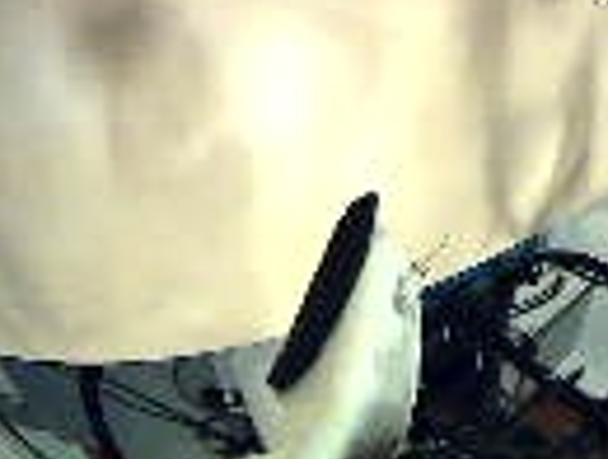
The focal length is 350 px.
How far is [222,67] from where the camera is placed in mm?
183

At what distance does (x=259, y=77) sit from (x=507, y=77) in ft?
0.691

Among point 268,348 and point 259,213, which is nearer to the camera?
point 259,213

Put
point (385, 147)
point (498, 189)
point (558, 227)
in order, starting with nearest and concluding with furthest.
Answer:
point (385, 147)
point (498, 189)
point (558, 227)

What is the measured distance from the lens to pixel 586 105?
319mm

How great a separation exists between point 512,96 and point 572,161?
0.182 m

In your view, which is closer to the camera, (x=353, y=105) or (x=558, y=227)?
(x=353, y=105)

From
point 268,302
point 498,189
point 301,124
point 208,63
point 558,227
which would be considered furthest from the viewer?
point 558,227

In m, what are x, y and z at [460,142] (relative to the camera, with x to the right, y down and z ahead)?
(0.126, -0.065, 0.269)

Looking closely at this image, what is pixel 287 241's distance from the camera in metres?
0.260

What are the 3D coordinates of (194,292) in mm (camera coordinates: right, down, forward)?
(-74, 45, 259)

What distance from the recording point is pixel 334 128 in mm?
224

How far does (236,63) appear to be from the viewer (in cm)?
18.3

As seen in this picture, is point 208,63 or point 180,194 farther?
point 180,194

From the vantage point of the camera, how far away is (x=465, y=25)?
209 millimetres

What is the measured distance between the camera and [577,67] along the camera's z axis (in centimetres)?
28.0

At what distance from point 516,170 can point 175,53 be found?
31.8 cm

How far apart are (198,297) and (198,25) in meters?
0.172

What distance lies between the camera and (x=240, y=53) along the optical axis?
0.181 metres

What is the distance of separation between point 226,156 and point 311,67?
7.1 centimetres

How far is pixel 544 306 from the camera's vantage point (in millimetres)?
1131

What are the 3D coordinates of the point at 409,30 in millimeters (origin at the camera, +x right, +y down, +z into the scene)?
(64, -126, 200)

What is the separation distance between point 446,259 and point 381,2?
0.250 meters
